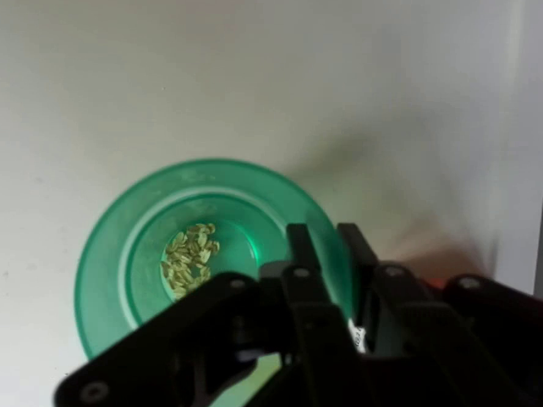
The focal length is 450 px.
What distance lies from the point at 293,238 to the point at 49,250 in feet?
0.559

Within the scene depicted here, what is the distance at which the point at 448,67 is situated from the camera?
12.32 inches

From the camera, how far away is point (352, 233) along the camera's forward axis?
15.9 cm

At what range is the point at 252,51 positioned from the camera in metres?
0.277

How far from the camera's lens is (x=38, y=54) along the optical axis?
24.4 centimetres

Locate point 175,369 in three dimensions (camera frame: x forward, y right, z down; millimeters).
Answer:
(91, -20, 34)

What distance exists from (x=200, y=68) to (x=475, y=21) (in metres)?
0.190

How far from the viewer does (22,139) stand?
24.6 cm

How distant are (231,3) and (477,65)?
17.3cm

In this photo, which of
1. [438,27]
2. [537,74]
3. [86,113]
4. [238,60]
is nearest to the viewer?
[86,113]

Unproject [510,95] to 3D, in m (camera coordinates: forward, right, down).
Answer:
(0.327, 0.165, -0.076)

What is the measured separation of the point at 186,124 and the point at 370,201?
0.433ft

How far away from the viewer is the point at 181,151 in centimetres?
27.0

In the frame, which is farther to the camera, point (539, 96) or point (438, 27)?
point (539, 96)

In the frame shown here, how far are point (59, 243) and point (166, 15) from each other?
14.9cm

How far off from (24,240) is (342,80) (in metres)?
0.218

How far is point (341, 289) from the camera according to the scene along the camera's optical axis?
16.0cm

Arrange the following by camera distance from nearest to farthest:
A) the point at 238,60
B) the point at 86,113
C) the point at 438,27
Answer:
the point at 86,113 → the point at 238,60 → the point at 438,27

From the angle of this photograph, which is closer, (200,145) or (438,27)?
(200,145)

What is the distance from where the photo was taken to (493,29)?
1.048 feet

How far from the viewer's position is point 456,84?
31.6 centimetres

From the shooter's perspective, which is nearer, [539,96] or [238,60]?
[238,60]

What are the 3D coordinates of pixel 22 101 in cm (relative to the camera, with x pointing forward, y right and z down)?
(24.4, -14.0, -5.8)
